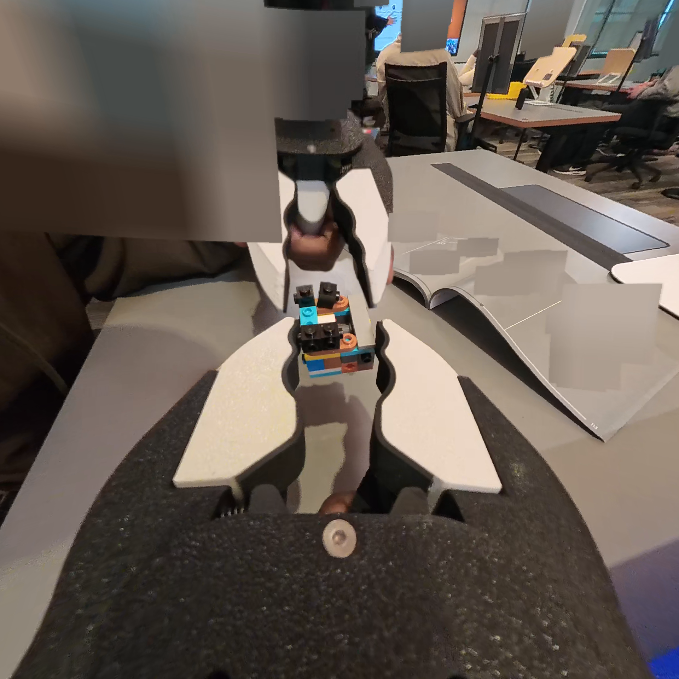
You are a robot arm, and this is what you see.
### I want to know how far the spot at pixel <118, 486> is from the camera. (in cm)
6.0 centimetres.

### If I'm looking through this camera, how far away is the spot at pixel <674, 293>? (in cm)
30.0 centimetres.

### need distance the spot at pixel <203, 280> to the spot at pixel <118, 486>
(in cm)
32.1 centimetres.

### Please tell me the depth of the spot at pixel <653, 224> as seen from the camera. (in cm)
42.1 centimetres.

### how far away is the spot at pixel <166, 472> from the camera in this shot
(in cm)
6.3 centimetres.

### Are the camera and the spot at pixel <310, 481> less than 30 centimetres apart? Write 1 for yes and 0 for no.
1

### Please report the distance between the lens and the spot at pixel <203, 280>. (in cm)
34.1 centimetres.

### the depth at the spot at pixel <326, 316>? (in cm)
13.3 centimetres.

